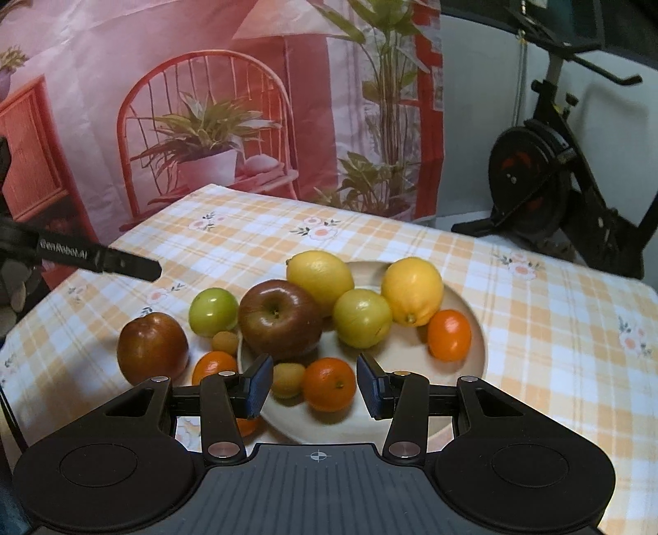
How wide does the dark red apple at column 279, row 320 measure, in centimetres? Probably around 5.8 cm.
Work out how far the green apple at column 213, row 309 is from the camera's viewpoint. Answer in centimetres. 25.6 cm from the camera.
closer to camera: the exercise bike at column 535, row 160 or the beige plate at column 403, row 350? Going with the beige plate.
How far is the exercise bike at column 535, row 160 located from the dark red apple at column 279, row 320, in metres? That's roughly 1.186 m.
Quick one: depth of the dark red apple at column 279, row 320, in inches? 8.3 in, roughly.
